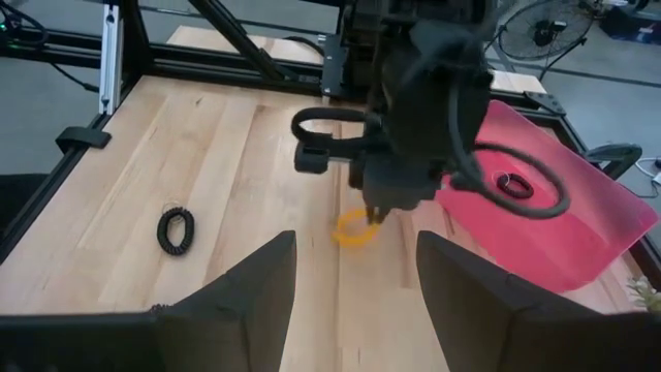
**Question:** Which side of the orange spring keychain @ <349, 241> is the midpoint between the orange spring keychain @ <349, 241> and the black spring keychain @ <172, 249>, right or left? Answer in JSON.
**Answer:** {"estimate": "left"}

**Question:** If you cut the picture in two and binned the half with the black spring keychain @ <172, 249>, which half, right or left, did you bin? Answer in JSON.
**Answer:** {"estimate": "left"}

